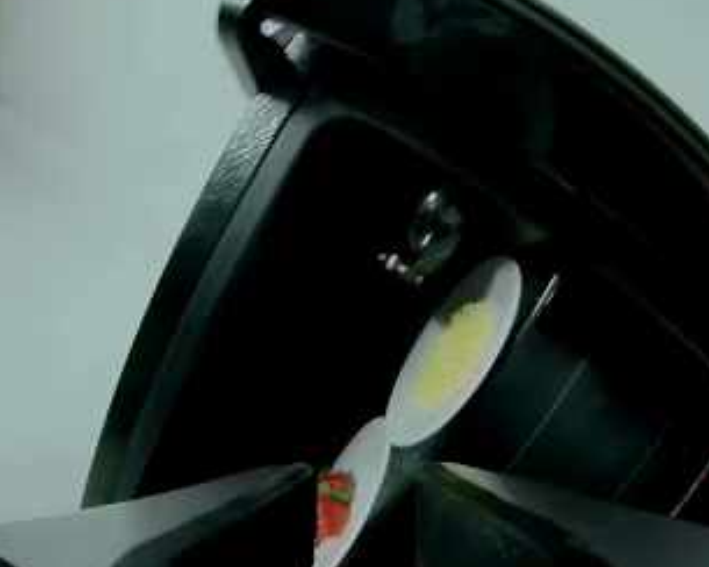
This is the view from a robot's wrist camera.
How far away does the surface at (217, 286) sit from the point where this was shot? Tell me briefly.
15.6 cm.

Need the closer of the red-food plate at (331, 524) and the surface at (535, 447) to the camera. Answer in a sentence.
It's the red-food plate at (331, 524).

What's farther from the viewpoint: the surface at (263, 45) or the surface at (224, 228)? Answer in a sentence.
The farther one is the surface at (224, 228).

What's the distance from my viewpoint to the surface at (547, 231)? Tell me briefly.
About 14.4 cm from the camera.

